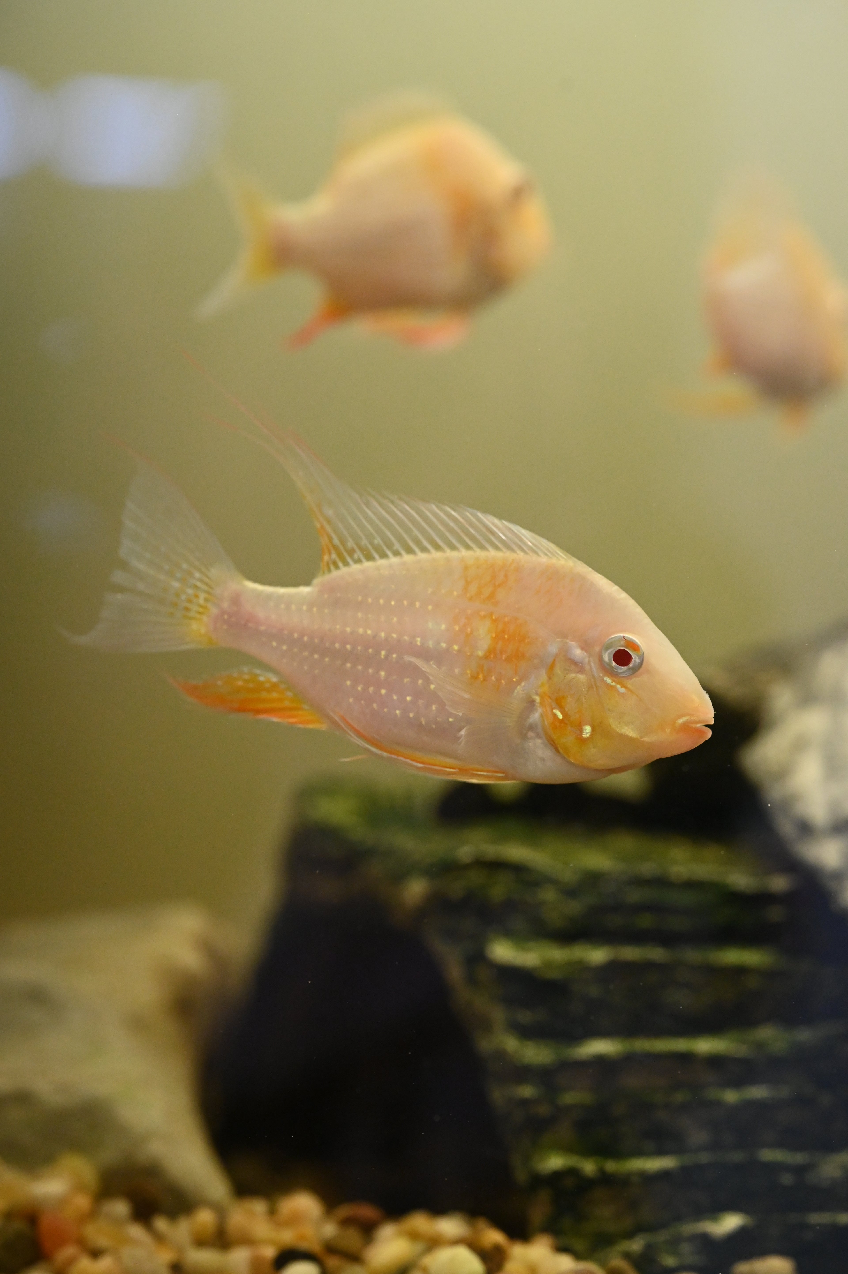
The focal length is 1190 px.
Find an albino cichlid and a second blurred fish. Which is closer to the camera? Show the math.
Albino cichlid: at (412, 637), depth ≈ 16.7 cm
Second blurred fish: at (399, 228), depth ≈ 27.2 cm
Depths: 16.7 < 27.2
Closer: albino cichlid
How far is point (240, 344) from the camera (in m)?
0.349
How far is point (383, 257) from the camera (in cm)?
27.2
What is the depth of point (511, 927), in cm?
32.8
